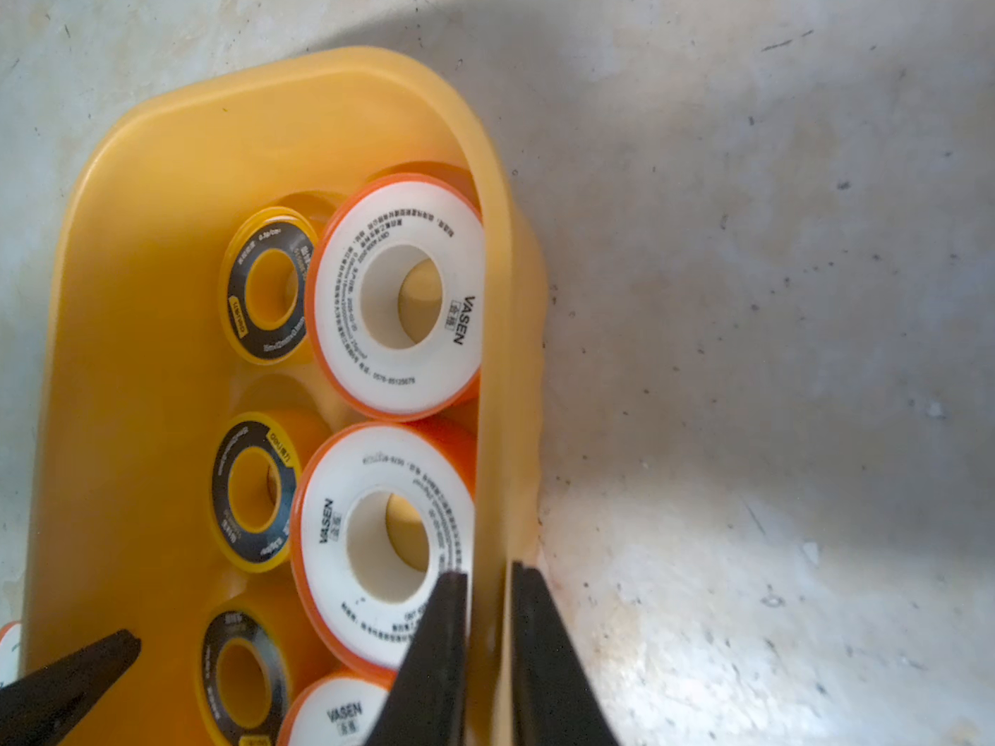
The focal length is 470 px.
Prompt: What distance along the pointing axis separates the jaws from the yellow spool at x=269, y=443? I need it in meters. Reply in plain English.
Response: For the fingertips to be even with the yellow spool at x=269, y=443, the arm must advance 0.071 meters.

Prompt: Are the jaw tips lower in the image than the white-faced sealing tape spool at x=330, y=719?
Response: No.

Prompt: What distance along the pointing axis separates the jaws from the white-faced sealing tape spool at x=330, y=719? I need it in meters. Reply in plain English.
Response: For the fingertips to be even with the white-faced sealing tape spool at x=330, y=719, the arm must advance 0.016 meters.

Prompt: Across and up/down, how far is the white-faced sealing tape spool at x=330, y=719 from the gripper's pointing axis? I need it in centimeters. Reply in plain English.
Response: To line the gripper up with the white-faced sealing tape spool at x=330, y=719 in its own frame, it should move 4.4 centimeters to the left and 7.7 centimeters down.

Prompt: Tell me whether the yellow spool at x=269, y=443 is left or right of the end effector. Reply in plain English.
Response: To line up with the yellow spool at x=269, y=443, the gripper must shift left.

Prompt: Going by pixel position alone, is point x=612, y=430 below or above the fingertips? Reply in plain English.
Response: Point x=612, y=430 appears above the fingertips in the picture.

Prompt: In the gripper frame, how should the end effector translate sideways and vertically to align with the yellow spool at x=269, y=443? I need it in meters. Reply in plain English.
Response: To center the yellow spool at x=269, y=443 on the tool axis, the gripper moves 0.074 meters to the left and 0.023 meters down.

